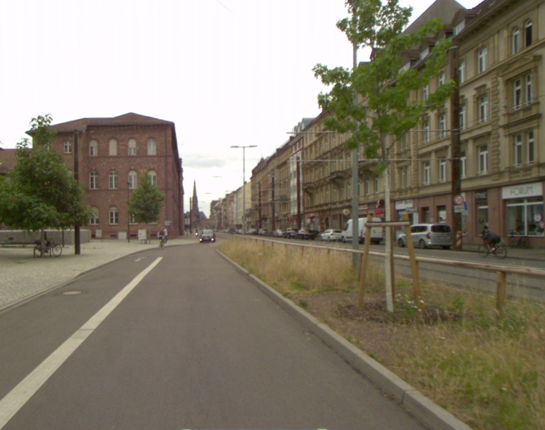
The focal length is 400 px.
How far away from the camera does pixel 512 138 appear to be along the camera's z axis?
29765mm

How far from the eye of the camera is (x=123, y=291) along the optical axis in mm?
10249

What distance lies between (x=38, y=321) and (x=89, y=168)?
52.7 meters

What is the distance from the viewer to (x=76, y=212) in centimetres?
2052

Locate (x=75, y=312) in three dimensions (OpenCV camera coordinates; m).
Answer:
(-4.07, 2.00, 7.56)

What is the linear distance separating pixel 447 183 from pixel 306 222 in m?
39.4

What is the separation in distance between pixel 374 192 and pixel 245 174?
1880 centimetres

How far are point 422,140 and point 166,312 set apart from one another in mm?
36167

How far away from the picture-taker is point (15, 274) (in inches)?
516

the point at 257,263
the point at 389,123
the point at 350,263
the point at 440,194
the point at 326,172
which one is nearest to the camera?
the point at 389,123

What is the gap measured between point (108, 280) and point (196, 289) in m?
3.73

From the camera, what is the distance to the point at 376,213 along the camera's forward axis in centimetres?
4815

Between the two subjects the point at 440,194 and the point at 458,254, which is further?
the point at 440,194

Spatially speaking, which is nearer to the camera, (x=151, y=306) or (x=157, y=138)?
(x=151, y=306)

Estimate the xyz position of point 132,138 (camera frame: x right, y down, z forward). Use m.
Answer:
(-20.57, -11.01, 55.47)

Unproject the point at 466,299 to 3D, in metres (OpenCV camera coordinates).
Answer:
(3.68, 1.71, 9.03)

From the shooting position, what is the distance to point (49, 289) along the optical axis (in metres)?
10.3

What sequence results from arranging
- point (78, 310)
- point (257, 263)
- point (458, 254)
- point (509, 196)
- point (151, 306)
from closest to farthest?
point (78, 310)
point (151, 306)
point (257, 263)
point (458, 254)
point (509, 196)

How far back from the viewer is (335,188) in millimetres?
61263

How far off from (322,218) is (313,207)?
16.8 ft

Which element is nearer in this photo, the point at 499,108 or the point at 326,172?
the point at 499,108

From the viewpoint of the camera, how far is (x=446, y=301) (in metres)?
7.73

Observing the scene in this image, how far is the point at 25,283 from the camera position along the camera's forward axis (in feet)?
36.0
